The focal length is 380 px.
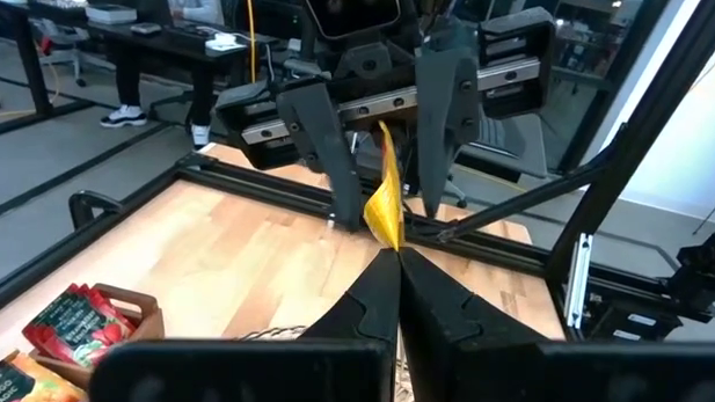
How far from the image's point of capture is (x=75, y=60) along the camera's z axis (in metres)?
3.068

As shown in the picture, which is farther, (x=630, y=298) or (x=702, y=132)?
(x=702, y=132)

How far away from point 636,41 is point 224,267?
3.176 meters

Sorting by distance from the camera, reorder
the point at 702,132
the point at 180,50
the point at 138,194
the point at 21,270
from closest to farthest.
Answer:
the point at 21,270
the point at 138,194
the point at 180,50
the point at 702,132

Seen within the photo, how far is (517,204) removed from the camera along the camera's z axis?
62.1 centimetres

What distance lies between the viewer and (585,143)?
2.884 meters

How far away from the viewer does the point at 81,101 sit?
2.773m

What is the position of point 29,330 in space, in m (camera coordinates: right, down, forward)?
(-0.300, 0.119, 0.344)

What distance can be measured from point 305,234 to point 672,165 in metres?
3.017

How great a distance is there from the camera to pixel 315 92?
19.3 cm

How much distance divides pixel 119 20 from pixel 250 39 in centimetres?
62.6

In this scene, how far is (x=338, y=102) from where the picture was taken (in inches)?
8.45

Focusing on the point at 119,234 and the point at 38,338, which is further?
the point at 119,234

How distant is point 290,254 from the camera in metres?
0.605

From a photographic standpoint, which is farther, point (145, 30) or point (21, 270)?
point (145, 30)

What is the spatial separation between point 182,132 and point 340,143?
2841mm

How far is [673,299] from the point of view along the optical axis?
66.5 centimetres

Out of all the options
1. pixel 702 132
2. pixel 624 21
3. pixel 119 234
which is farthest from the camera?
pixel 624 21

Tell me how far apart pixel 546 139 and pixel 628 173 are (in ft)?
9.514

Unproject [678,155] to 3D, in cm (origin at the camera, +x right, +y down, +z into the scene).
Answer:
(221.6, -31.2, 253.6)

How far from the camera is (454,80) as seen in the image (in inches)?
7.23

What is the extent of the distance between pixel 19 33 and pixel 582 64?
3.828 m

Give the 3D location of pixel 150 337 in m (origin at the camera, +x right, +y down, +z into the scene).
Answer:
(-0.224, 0.148, 0.404)
